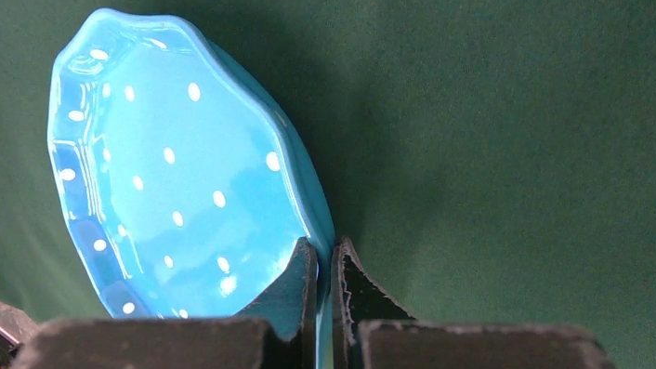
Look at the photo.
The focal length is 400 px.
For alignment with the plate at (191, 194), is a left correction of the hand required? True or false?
True.
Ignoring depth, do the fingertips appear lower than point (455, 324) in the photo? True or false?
False.
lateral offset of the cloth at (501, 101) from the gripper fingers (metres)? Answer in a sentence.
In the left-right direction, the cloth at (501, 101) is displaced from the claw by 0.06 metres to the right.
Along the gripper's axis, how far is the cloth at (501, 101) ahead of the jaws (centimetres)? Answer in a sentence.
The remaining forward travel before the fingers are even with the cloth at (501, 101) is 3 centimetres.
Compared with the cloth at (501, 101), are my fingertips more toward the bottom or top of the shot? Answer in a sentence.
The fingertips are nearer the bottom of the shot than the cloth at (501, 101).
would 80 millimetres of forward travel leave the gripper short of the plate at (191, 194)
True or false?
False.
